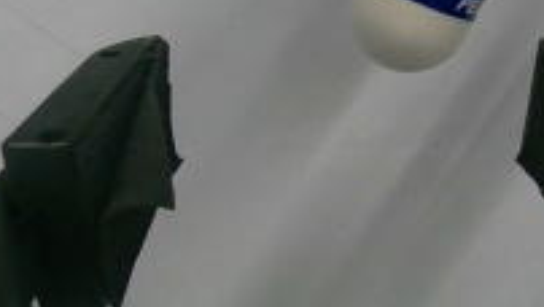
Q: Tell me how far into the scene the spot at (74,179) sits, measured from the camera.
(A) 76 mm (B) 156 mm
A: (A)
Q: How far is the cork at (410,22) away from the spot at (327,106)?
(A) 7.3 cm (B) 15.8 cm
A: (A)
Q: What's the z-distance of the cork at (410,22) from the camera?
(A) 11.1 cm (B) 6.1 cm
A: (A)
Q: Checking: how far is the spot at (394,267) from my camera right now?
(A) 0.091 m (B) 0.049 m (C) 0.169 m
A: (C)
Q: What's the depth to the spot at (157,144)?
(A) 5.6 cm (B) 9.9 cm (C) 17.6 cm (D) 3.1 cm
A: (B)
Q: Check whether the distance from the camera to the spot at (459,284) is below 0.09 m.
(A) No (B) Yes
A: (A)
